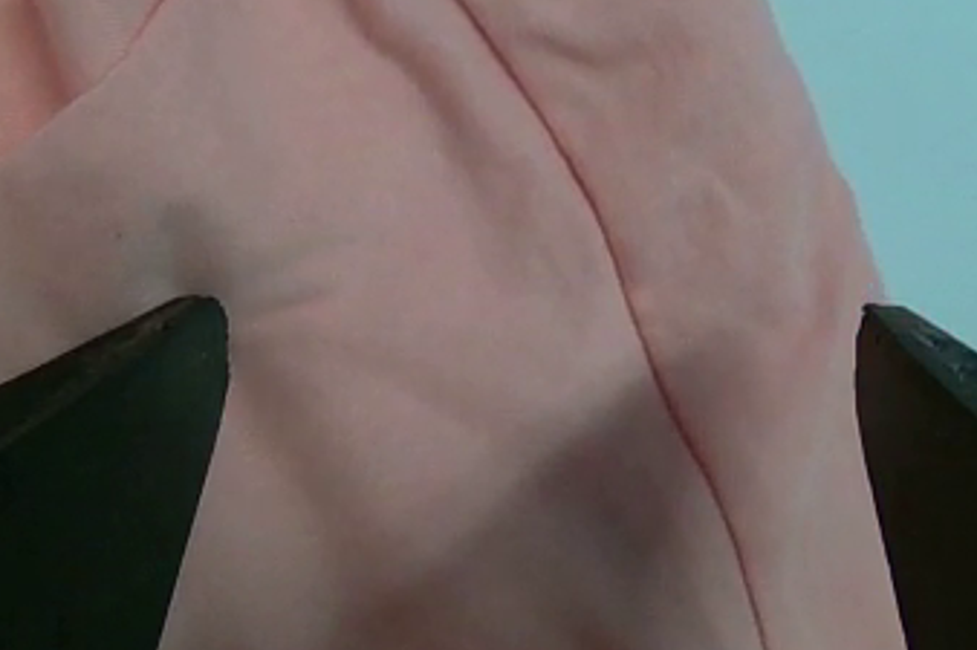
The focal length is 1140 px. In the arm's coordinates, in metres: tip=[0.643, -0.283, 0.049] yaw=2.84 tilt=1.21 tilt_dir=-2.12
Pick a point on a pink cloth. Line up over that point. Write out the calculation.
Pink cloth: pixel (455, 223)
Spot straight below the gripper: (467, 344)
Error right in the image ≈ -0.003 m
Error up in the image ≈ 0.018 m
Image right, in the arm's axes = (cos(yaw), sin(yaw)) = (cos(2.84), sin(2.84)) = (-0.955, 0.297)
Image up, in the arm's axes = (-sin(yaw), cos(yaw)) = (-0.297, -0.955)
Move = error right × image right + error up × image up = -0.003 × (-0.955, 0.297) + 0.018 × (-0.297, -0.955) = (-0.002, -0.018) m
New position = tip + move = (0.643, -0.283) + (-0.002, -0.018) = (0.641, -0.301) m
Length of the move = √((-0.002)² + (-0.018)²) = 0.018 m
Lined up already (within 0.02 m)? 0.018 < 0.02, so yes
